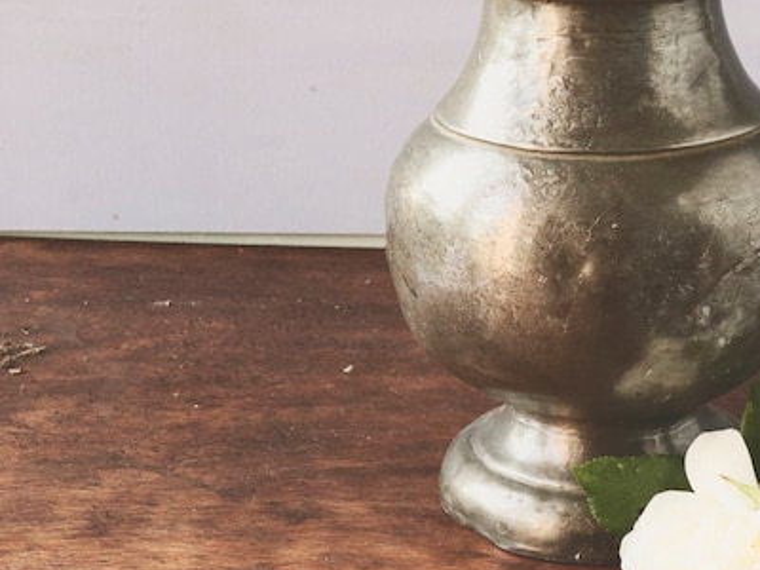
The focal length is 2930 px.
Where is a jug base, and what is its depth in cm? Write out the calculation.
Position in the image: (542, 481)
Endpoints: (443, 504), (728, 424)
Size in the image = √((728 - 443)² + (504 - 424)²) = 296 px
Real size ≈ 8.2 cm
Depth = focal length × real size / size in the image = 2930 × 8.2 / 296 = 81.2 cm
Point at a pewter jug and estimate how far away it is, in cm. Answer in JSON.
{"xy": [614, 86], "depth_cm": 77.1}
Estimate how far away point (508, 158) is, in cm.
77.4
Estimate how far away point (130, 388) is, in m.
0.903
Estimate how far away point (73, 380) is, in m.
0.908
